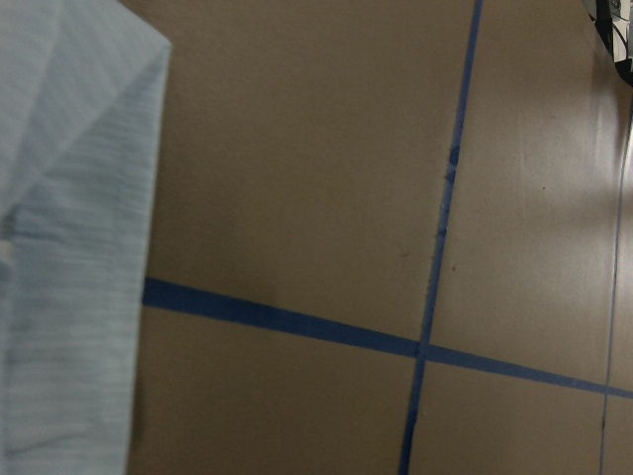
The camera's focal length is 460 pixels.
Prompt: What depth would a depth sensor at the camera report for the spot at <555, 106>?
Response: From where the picture was taken, the spot at <555, 106> is about 0.441 meters away.

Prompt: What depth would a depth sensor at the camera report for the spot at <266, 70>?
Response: From where the picture was taken, the spot at <266, 70> is about 0.202 meters away.

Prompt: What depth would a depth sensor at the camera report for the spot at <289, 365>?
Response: From where the picture was taken, the spot at <289, 365> is about 0.208 meters away.

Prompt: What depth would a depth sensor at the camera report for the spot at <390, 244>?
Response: From where the picture was taken, the spot at <390, 244> is about 0.260 meters away.

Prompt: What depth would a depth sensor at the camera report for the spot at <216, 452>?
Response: From where the picture was taken, the spot at <216, 452> is about 0.181 meters away.

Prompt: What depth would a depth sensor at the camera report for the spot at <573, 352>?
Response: From where the picture was taken, the spot at <573, 352> is about 0.465 meters away.

